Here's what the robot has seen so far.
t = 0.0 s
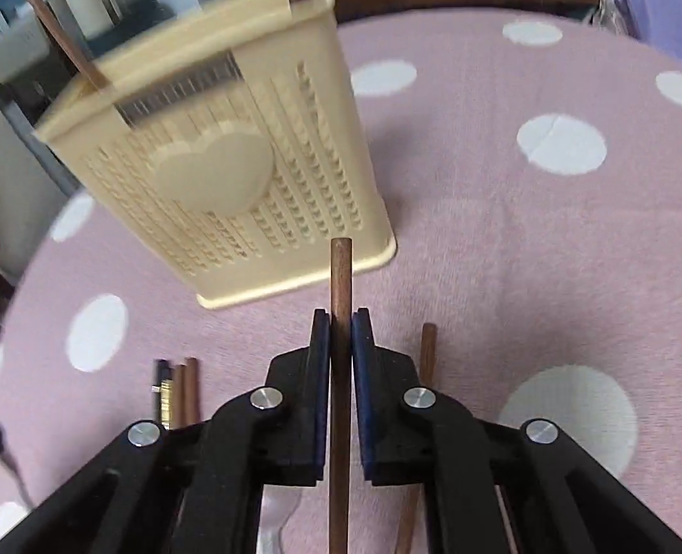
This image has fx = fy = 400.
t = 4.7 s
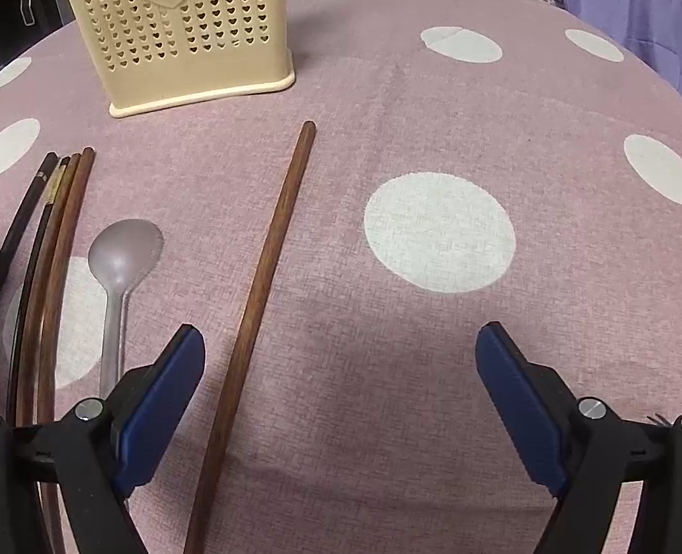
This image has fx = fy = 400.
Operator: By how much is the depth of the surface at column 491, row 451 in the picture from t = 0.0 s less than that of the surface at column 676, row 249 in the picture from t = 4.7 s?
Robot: 0.093 meters
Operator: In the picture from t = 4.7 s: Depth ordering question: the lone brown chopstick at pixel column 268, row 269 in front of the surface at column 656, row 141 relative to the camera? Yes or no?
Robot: Yes
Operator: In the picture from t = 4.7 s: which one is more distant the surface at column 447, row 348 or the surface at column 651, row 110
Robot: The surface at column 651, row 110
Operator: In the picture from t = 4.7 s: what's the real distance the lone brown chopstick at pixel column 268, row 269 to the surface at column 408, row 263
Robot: 0.058 meters
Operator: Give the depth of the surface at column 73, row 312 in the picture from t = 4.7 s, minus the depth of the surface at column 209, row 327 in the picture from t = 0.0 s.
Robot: -0.095 meters
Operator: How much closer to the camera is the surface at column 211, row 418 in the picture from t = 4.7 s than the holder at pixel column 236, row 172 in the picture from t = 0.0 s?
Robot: 0.033 meters
